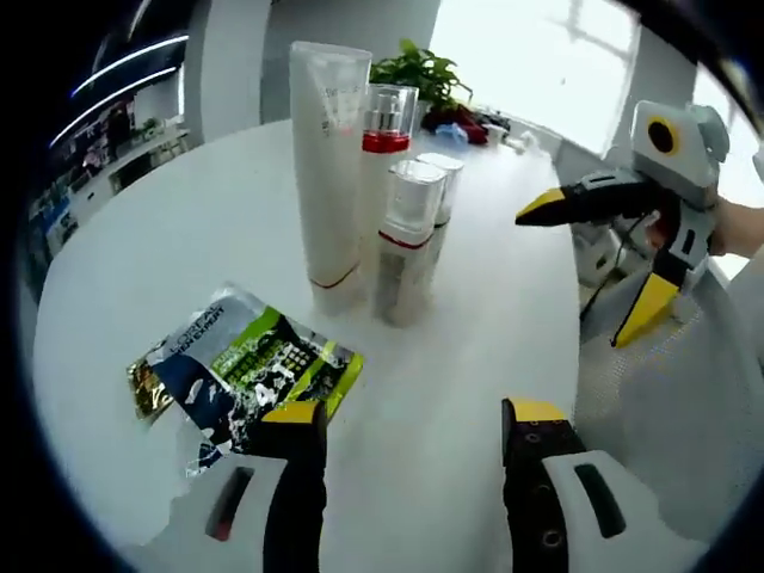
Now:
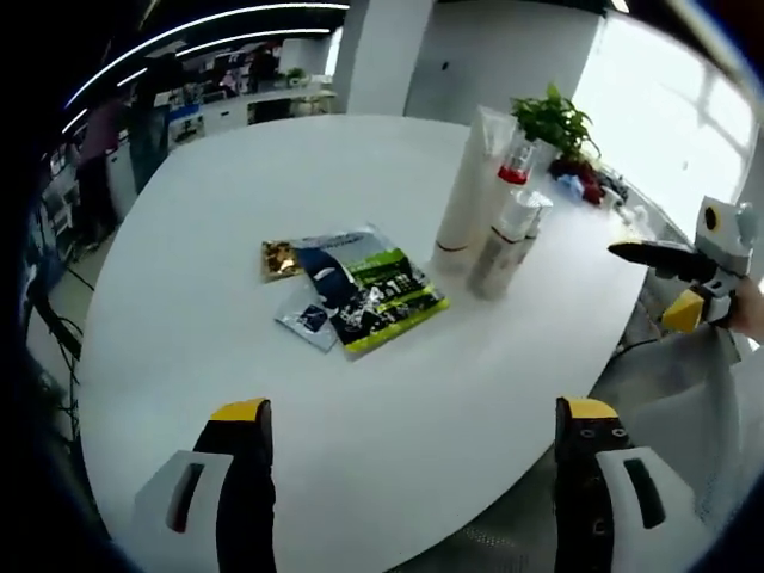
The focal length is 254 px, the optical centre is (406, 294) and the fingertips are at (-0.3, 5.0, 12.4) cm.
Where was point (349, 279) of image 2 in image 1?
[224, 388]
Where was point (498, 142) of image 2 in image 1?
[347, 98]
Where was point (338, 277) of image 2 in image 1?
[211, 391]
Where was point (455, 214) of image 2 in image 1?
[316, 233]
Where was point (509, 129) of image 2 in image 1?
[360, 71]
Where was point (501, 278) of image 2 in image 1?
[419, 291]
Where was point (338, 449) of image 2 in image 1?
out of view
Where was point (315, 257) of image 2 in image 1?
[179, 369]
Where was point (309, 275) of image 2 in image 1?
[180, 402]
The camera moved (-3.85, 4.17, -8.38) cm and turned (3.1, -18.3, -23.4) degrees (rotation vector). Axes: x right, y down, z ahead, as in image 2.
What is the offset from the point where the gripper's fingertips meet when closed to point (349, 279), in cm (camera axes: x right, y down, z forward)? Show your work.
In image 1: (224, 388)
Lens distortion: noticeable, but triangulation still works here
With the camera's turn undone = (224, 388) rotated by (-3.1, 18.3, 23.4) degrees = (304, 333)
Shift in y = 333 − 279 = 54 px
Pixels from centre = 333 − 294 = 39 px
Depth = (focal length × move down − pixels from centre × move ahead) / shift = (254 × 4.17 − 39 × (-8.38)) / 54 = (1059.18 − (-326.82)) / 54 = 1386 / 54 = 25.7 cm
Right of the camera = (x − centre x) × depth / focal length = (349 − 406) × 25.7 / 254 = -5.8 cm
Down from the camera = (y − centre y) × depth / focal length = (279 − 294) × 25.7 / 254 = -1.5 cm
From the fingertips = (right, down, depth) − fingertips = (-5.8, -1.5, 25.7) − (-0.3, 5.0, 12.4) = (-5.5, -6.5, 13.3) cm
Is that point where the fingertips would close? no
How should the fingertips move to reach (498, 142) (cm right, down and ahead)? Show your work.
In image 1: (347, 98)
Lens distortion: noticeable, but triangulation still works here
With the camera's turn undone = (347, 98) rotated by (-3.1, 18.3, 23.4) degrees = (506, 123)
Shift in y = 123 − 142 = -19 px
Pixels from centre = 123 − 294 = -171 px
Depth = (focal length × move down − pixels from centre × move ahead) / shift = (254 × 4.17 − (-171) × (-8.38)) / (-19) = (1059.18 − 1432.98) / (-19) = -373.8 / (-19) = 19.7 cm
Right of the camera ≈ 8.7 cm
Down from the camera ≈ -14.3 cm
From the fingertips = (right, down, depth) − fingertips = (8.7, -14.3, 19.7) − (-0.3, 5.0, 12.4) = (9.0, -19.3, 7.3) cm
Is that point where the fingertips would close? no
